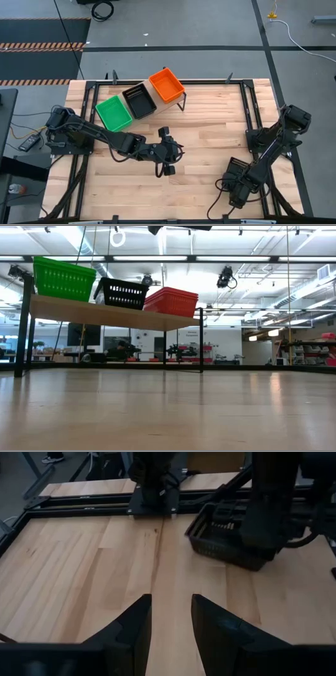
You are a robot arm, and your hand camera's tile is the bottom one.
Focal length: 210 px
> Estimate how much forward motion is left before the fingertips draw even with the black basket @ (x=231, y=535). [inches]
11.2 in.
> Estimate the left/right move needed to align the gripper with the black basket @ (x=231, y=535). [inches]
5.0 in to the right.
